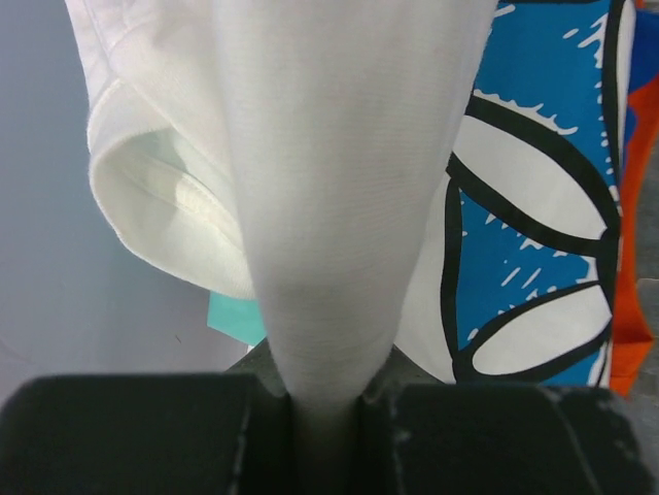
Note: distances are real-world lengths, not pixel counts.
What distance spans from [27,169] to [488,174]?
0.214 meters

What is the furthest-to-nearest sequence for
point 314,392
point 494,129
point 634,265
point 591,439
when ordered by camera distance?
point 634,265
point 494,129
point 314,392
point 591,439

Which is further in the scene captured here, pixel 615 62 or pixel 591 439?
pixel 615 62

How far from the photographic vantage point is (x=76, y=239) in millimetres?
221

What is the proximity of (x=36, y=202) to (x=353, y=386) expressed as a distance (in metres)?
0.206

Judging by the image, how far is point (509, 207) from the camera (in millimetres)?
173

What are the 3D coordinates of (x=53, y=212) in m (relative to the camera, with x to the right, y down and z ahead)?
(-0.146, -0.019, 0.207)

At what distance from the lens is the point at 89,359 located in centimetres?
24.8

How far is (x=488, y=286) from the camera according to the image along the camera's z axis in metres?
0.177

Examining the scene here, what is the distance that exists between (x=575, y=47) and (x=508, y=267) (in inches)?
3.87

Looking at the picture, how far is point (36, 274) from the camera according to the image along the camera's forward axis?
0.684 ft

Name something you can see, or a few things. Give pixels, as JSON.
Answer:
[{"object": "white cloth", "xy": [331, 206]}]

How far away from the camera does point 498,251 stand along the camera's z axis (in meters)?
0.176

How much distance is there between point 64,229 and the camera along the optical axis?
0.214 meters

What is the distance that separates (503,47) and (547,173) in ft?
0.183

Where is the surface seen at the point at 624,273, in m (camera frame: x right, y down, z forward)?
(0.157, 0.013, 0.216)

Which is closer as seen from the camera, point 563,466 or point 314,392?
point 563,466

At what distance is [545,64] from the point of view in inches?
6.66
